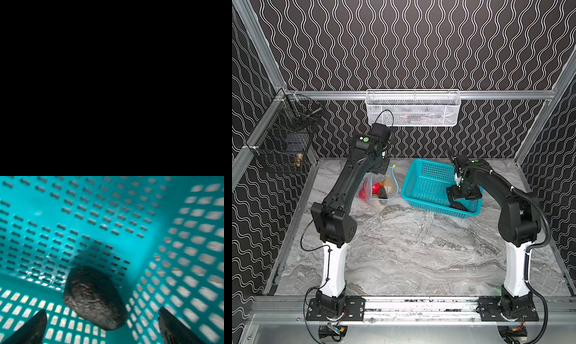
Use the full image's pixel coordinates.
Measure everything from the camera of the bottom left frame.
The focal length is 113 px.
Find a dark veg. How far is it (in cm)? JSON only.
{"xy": [94, 296], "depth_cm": 11.6}
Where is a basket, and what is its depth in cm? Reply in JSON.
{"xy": [51, 205], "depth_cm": 12.4}
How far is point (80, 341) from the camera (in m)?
0.140
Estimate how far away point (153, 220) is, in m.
0.135
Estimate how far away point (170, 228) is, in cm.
13.1
